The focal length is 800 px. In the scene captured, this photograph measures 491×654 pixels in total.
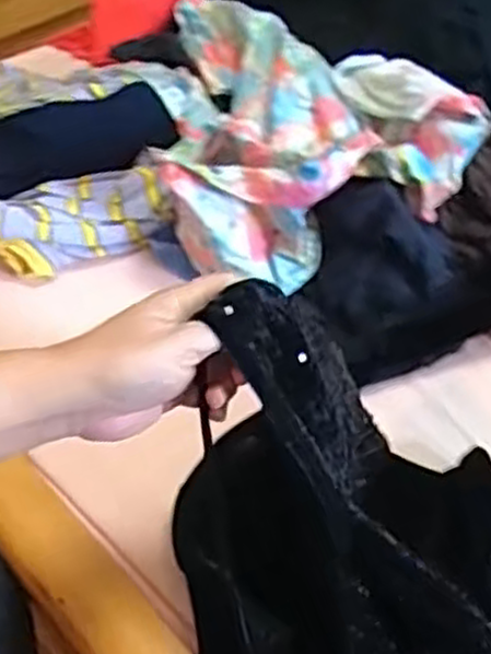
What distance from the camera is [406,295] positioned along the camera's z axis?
2.740 feet

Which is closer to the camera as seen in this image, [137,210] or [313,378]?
[313,378]

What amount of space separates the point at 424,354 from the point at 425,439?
99 mm

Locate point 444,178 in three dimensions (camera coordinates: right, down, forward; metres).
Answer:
(0.203, -0.149, 0.828)

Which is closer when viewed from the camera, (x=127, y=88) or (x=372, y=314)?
(x=372, y=314)

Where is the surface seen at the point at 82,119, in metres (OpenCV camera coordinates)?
(-0.182, -0.231, 0.951)

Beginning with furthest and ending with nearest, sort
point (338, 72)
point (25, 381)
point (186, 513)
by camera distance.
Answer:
point (338, 72), point (186, 513), point (25, 381)

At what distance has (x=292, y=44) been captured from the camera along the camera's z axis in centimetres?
96.5

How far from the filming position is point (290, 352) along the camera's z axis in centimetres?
50.7

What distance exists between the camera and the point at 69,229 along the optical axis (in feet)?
2.954

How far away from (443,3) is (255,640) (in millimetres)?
725

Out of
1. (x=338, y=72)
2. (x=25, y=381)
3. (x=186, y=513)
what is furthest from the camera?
(x=338, y=72)

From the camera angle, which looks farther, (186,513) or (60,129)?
(60,129)

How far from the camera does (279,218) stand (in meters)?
0.861

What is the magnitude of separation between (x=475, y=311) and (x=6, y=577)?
517mm

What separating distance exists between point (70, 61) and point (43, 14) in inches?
35.71

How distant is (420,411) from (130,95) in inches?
19.46

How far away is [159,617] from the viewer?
0.633m

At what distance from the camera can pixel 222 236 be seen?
85.2cm

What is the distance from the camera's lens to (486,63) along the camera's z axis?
0.942m

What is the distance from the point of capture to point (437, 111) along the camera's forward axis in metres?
0.835

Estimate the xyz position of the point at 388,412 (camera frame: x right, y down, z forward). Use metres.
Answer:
(0.146, 0.088, 0.809)

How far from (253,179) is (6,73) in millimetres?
476
